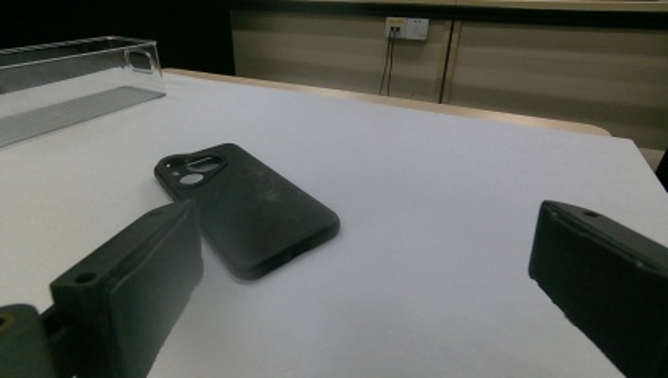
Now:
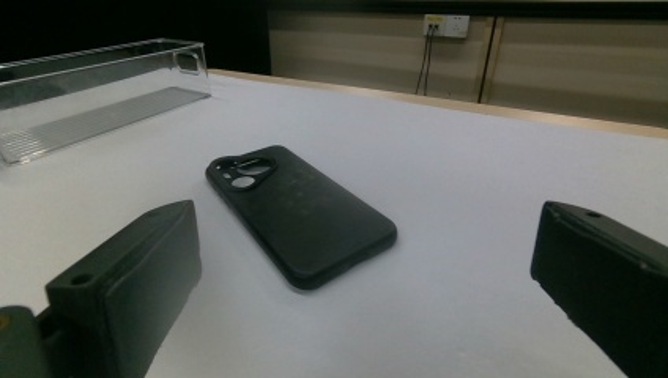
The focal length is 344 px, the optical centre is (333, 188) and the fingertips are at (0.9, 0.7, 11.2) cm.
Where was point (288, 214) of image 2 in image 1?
[234, 208]
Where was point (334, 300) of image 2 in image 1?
[276, 289]
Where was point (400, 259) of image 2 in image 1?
[343, 249]
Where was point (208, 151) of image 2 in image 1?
[159, 150]
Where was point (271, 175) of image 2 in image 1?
[220, 172]
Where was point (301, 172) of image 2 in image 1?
[250, 169]
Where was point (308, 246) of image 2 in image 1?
[251, 238]
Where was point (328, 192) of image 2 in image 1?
[275, 187]
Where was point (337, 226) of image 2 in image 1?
[282, 218]
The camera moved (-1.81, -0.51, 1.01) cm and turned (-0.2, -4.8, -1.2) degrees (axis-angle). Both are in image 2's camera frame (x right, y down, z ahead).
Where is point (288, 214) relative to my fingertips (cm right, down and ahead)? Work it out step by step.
Match in image 1: (234, 208)
Lens distortion: small
With the camera's turn undone = (234, 208) rotated by (0.2, 4.8, 1.2) degrees = (264, 205)
Disparity in x = 264 - 288 = -24 px
Pixels from centre = 264 - 333 = -69 px
Depth = (focal length * move right - pixels from centre * move ahead) / disparity = (344 * (-1.81) - (-69) * 1.01) / (-24) = (-622.64 - (-69.69)) / (-24) = -552.95 / (-24) = 23.0 cm
Right of the camera = (x - centre x) * depth / focal length = (288 - 333) * 23.0 / 344 = -3.0 cm
Down from the camera = (y - centre y) * depth / focal length = (214 - 188) * 23.0 / 344 = 1.7 cm
Offset = (right, down, depth) - fingertips = (-3.0, 1.7, 23.0) - (0.9, 0.7, 11.2) = (-3.9, 1.0, 11.8) cm
Between the fingers? no
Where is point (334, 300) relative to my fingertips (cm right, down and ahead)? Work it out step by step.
Match in image 1: (276, 289)
Lens distortion: small
With the camera's turn undone = (276, 289) rotated by (0.2, 4.8, 1.2) degrees = (303, 286)
Disparity in x = 303 - 334 = -31 px
Pixels from centre = 303 - 333 = -30 px
Depth = (focal length * move right - pixels from centre * move ahead) / disparity = (344 * (-1.81) - (-30) * 1.01) / (-31) = (-622.64 - (-30.3)) / (-31) = -592.34 / (-31) = 19.1 cm
Right of the camera = (x - centre x) * depth / focal length = (334 - 333) * 19.1 / 344 = 0.1 cm
Down from the camera = (y - centre y) * depth / focal length = (300 - 188) * 19.1 / 344 = 6.2 cm
Offset = (right, down, depth) - fingertips = (0.1, 6.2, 19.1) - (0.9, 0.7, 11.2) = (-0.8, 5.5, 7.9) cm
Between the fingers? no
